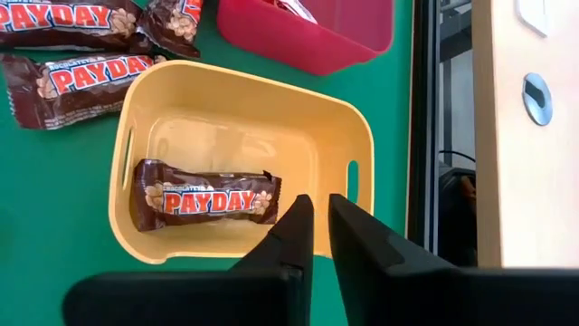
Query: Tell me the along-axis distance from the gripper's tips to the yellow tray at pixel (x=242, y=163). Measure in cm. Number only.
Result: 11.1
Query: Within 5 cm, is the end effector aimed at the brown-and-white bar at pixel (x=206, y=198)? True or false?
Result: false
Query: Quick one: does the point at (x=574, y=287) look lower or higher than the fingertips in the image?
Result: lower
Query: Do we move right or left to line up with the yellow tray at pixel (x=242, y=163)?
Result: left
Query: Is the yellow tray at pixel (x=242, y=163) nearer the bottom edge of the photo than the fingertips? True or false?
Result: false
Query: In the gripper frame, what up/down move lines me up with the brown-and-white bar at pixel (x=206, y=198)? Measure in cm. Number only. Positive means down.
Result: 2.9
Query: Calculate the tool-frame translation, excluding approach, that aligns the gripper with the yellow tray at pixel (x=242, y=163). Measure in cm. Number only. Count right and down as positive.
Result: [-4.4, 2.3]
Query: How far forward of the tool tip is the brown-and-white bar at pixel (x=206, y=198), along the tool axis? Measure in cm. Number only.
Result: 6.6
